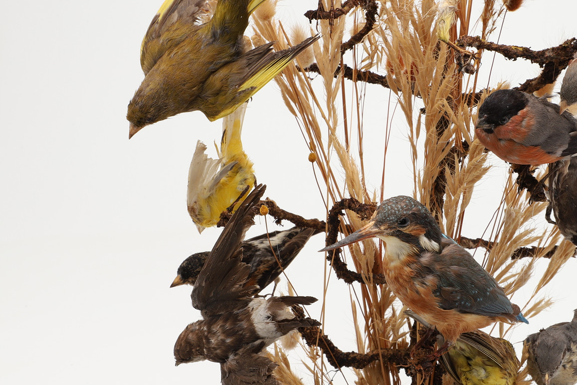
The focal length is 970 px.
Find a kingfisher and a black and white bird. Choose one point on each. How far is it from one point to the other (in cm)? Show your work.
Kingfisher: at (433, 271), depth ≈ 64.1 cm
Black and white bird: at (255, 256), depth ≈ 75.3 cm
Offset across the image ≈ 13.5 cm
Depth offset = 75.3 − 64.1 = 11.2 cm
Distance = √(offset across the image² + depth offset²) = √(13.5² + 11.2²) = 17.5 cm
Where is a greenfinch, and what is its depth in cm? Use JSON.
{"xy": [205, 48], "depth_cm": 68.1}
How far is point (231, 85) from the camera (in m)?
0.68
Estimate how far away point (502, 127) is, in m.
0.64
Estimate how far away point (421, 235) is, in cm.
63.9
